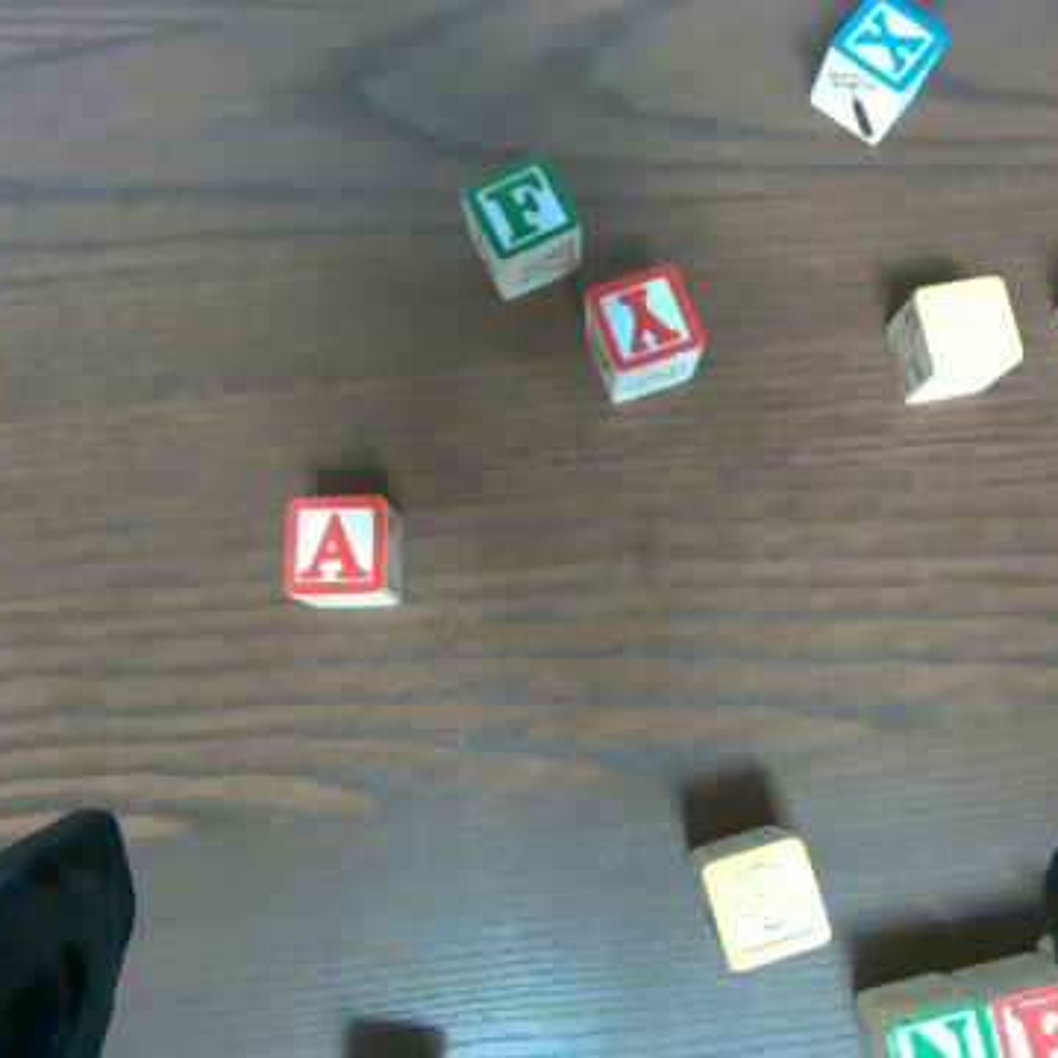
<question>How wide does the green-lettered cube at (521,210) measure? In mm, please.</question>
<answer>My estimate is 35 mm.</answer>
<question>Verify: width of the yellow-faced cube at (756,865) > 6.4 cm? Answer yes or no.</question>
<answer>no</answer>
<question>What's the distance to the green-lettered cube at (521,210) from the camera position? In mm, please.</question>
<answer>Looks like 311 mm.</answer>
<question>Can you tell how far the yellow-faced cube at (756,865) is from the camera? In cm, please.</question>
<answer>About 27.2 cm from the camera.</answer>
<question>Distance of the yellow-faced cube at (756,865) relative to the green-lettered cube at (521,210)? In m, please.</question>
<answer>That's roughly 0.216 m.</answer>
